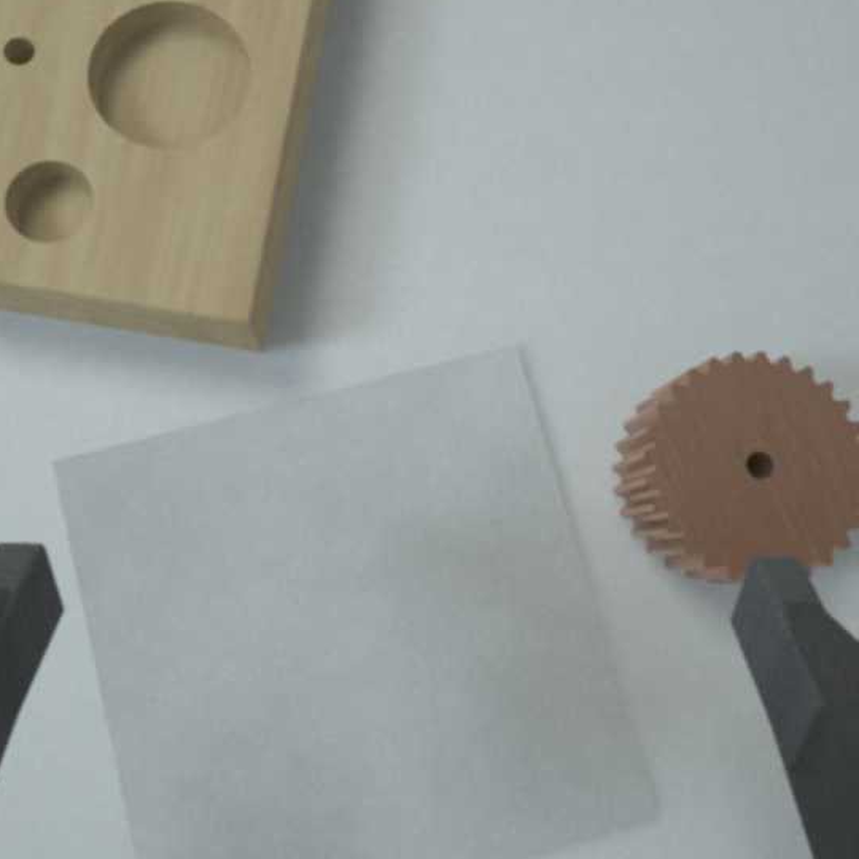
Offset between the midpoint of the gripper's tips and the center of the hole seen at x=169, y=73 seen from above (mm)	115 mm
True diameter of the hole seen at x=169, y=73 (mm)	34 mm
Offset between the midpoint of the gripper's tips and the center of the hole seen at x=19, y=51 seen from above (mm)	134 mm
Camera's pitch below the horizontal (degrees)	80 deg
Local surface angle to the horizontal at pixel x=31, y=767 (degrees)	0 deg
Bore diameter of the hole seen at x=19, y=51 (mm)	7 mm
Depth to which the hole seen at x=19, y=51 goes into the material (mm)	8 mm
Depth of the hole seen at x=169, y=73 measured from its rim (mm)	7 mm
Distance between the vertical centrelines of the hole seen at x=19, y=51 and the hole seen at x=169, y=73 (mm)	32 mm
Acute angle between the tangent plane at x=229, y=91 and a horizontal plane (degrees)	0 deg
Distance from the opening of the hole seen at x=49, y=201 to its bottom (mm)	7 mm
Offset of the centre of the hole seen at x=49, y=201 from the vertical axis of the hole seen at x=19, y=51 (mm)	34 mm
